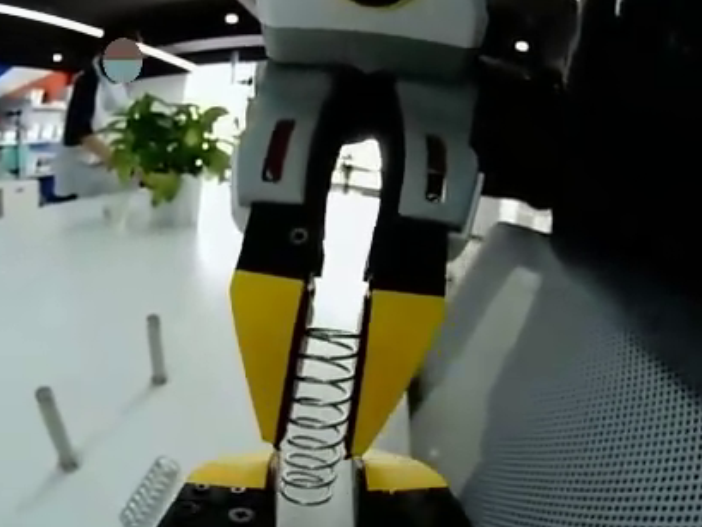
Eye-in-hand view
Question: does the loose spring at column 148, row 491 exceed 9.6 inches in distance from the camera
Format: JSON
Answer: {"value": false}

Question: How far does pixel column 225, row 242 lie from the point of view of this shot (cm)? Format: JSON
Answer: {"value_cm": 71.2}

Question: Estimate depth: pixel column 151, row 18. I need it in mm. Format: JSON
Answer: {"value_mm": 3155}

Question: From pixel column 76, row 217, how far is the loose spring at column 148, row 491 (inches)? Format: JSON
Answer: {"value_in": 39.1}

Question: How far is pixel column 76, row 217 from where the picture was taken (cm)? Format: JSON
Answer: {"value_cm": 82.8}

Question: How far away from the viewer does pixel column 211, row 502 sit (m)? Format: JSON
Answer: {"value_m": 0.067}

